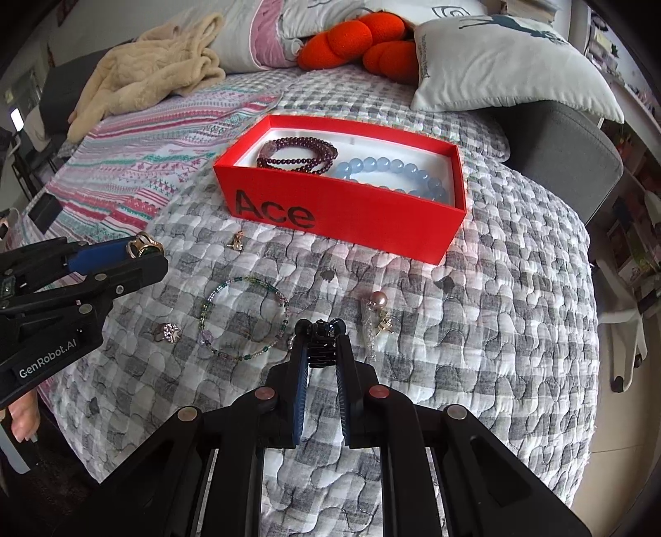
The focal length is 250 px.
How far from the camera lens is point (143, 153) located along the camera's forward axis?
41.1 cm

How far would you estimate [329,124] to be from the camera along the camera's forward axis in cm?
20.1

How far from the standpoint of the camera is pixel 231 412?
6.7cm

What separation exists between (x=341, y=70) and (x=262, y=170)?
0.65m

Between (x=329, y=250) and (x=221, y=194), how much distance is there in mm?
131

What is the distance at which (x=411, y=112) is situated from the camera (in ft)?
1.15

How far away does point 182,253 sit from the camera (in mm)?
192

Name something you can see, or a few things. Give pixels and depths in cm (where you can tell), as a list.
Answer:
- sparkly ring (168,331)
- beige throw (152,70)
- orange plush (364,37)
- grey checked quilt (495,330): 15.1 cm
- black hair clip (321,345): 12.1 cm
- green beaded bangle (243,315)

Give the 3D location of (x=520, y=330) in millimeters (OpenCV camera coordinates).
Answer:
(152, 40, 149)

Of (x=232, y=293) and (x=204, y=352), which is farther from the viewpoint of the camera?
(x=232, y=293)

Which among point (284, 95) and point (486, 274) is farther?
point (284, 95)

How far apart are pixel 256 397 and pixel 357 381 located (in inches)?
1.39

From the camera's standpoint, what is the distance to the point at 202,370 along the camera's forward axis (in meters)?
0.14

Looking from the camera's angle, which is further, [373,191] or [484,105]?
[484,105]

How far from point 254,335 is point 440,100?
1.485ft

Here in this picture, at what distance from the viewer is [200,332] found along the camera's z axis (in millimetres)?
156

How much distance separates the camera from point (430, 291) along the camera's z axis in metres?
0.17

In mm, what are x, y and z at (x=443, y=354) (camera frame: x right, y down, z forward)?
(77, 48, 145)
